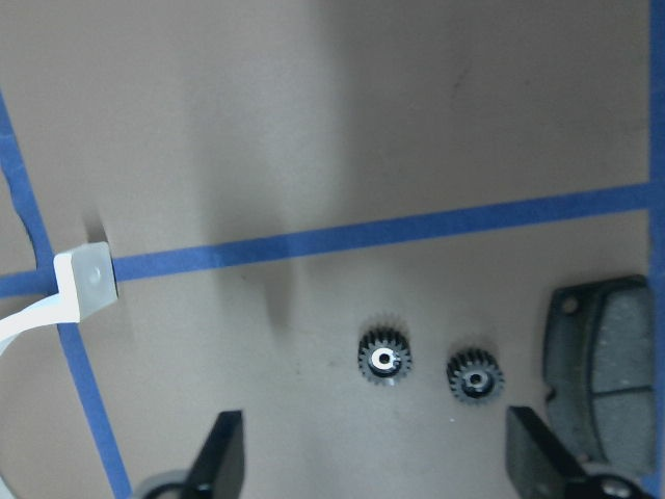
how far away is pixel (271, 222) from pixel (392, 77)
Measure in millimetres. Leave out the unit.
70

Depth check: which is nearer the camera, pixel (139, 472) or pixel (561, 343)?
pixel (561, 343)

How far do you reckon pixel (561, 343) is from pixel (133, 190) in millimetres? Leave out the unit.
179

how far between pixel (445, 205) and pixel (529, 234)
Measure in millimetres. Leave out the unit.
35

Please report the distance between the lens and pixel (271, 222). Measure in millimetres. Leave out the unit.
188

